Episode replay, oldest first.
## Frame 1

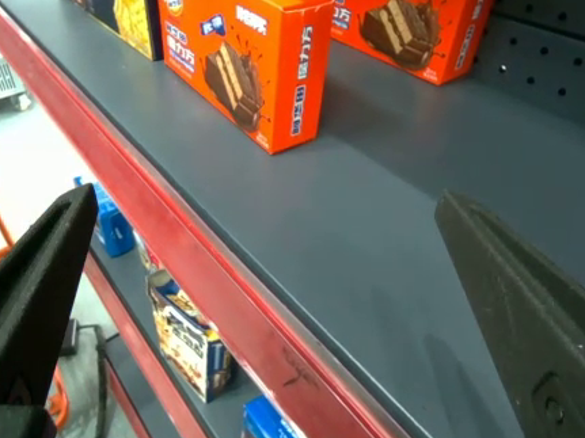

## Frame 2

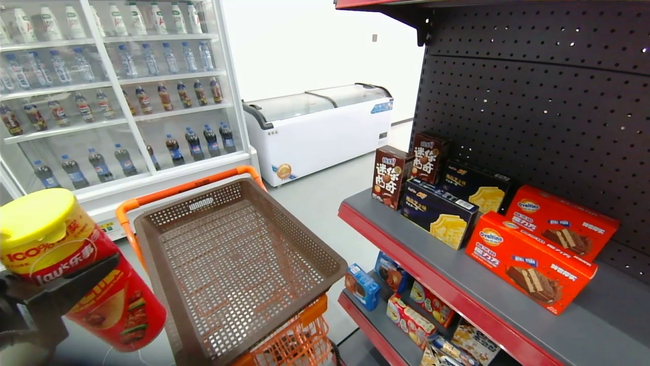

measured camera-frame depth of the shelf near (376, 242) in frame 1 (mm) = 245
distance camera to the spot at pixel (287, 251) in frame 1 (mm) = 238
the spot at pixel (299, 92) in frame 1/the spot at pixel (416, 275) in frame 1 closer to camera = spot at pixel (416, 275) in frame 1
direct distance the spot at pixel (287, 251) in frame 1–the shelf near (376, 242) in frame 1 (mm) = 49
